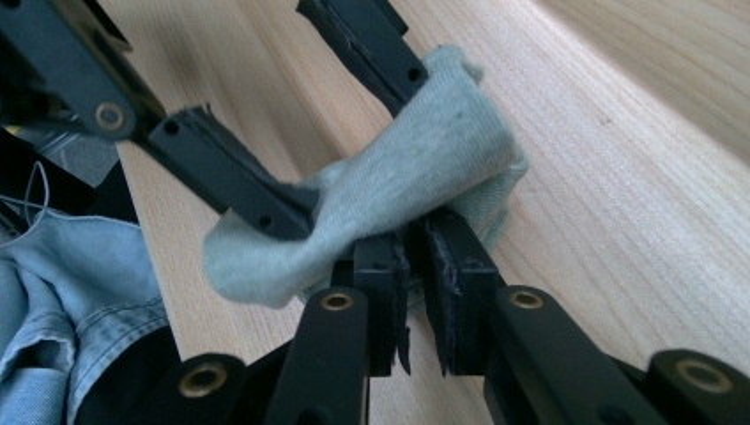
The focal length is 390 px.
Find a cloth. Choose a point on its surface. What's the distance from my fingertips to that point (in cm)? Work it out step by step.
Where the fingertips would meet: at (404, 241), depth ≈ 11.2 cm
Cloth: at (444, 158), depth ≈ 6.7 cm
Ahead = object depth - fingertip depth = 6.7 - 11.2 = -4.5 cm
Right of the fingertips ≈ 0.4 cm
Down from the fingertips ≈ -1.8 cm
Total distance = sqrt(ahead^2 + right^2 + down^2) = sqrt((-4.5)^2 + 0.4^2 + (-1.8)^2) = 4.9 cm
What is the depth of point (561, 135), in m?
0.118
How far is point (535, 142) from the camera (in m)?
0.120
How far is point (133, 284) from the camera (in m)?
0.243
